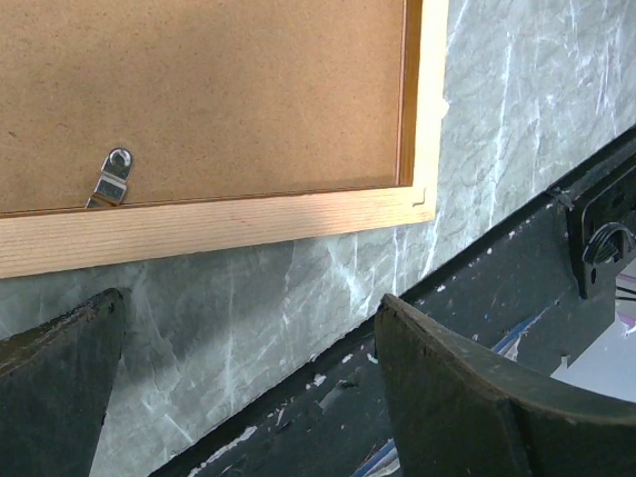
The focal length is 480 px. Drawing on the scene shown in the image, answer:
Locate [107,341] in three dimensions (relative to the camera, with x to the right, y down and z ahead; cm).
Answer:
(-5.8, 2.8, 12.6)

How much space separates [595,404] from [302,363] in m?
0.14

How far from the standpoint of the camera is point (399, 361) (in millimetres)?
122

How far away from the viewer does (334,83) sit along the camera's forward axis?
0.563ft

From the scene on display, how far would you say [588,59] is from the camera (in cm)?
29.7

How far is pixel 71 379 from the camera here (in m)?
0.10

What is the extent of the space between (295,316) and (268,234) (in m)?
0.05

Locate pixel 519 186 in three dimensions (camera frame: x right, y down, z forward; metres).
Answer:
(0.109, -0.029, 0.275)

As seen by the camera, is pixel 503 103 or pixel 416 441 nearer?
pixel 416 441

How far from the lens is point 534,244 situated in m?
0.29

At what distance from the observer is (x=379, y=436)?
237 mm

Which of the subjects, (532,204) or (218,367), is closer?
(218,367)

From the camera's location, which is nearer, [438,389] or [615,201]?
[438,389]

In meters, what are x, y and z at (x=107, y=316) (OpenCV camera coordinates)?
(-0.058, 0.021, 0.126)

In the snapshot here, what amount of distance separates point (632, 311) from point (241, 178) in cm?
36.5

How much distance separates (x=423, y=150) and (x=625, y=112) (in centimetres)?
22.2

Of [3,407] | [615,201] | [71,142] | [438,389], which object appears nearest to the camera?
[3,407]

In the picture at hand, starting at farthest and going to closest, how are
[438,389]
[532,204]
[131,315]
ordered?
1. [532,204]
2. [131,315]
3. [438,389]

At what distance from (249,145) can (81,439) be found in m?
0.10

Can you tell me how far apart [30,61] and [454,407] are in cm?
12.4

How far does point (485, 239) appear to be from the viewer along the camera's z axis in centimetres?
27.0

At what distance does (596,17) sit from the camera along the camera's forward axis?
0.29m

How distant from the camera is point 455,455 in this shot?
88mm
